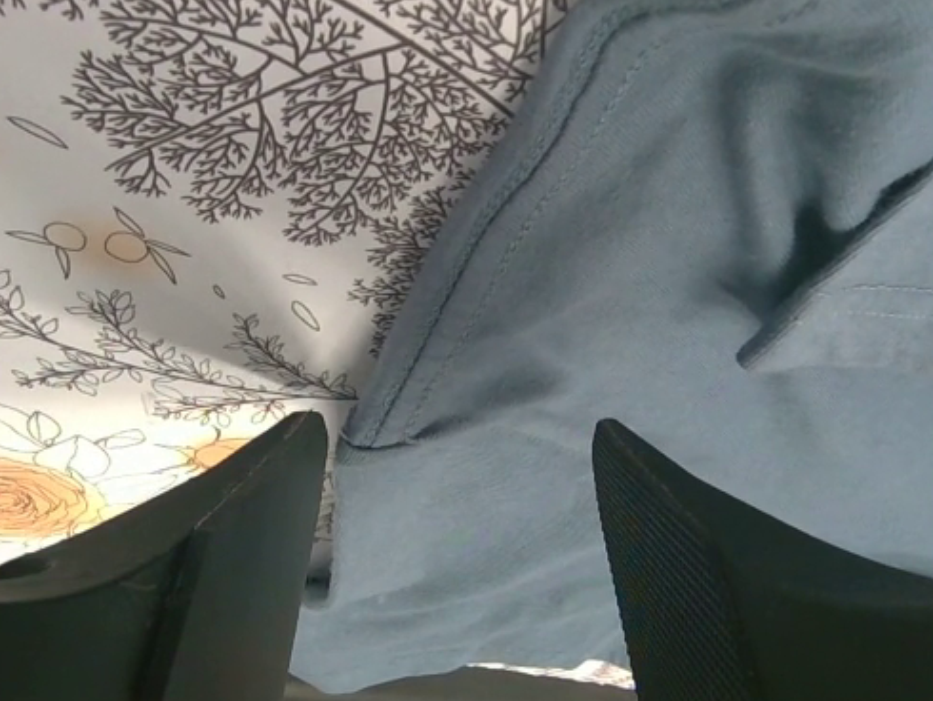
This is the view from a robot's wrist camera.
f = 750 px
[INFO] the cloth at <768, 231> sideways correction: right: 2.0 in
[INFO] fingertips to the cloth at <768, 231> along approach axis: 0.4 in
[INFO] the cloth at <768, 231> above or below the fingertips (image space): above
